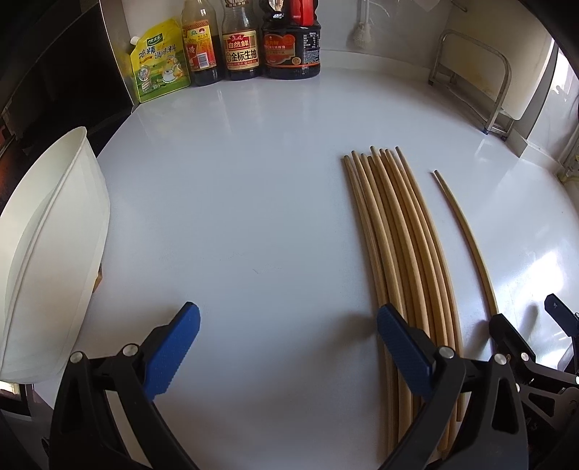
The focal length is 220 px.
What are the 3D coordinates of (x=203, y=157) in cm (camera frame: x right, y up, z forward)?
(-8.5, 8.5, 19.8)

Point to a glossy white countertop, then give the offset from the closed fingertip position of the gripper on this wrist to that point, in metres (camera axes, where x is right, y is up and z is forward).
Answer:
(253, 203), offset (-0.026, 0.065, 0.034)

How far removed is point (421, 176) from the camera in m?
0.176

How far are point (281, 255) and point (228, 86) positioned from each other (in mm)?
336

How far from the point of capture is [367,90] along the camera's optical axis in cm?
28.1

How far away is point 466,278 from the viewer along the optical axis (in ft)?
0.412

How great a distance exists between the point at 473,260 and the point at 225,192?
0.212 m

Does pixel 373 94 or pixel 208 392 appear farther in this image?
pixel 373 94

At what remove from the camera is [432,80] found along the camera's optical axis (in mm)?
331

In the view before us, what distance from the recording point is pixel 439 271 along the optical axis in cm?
12.3

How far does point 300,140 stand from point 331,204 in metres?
0.088

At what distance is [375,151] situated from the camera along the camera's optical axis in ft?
0.584

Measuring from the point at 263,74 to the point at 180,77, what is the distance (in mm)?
170

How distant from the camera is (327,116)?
0.749 feet

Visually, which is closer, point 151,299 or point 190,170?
point 151,299

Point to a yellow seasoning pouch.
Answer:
(159, 62)

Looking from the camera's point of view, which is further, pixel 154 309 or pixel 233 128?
pixel 233 128

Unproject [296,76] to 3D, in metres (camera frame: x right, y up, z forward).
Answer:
(0.012, 0.280, 0.295)

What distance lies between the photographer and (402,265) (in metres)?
0.129
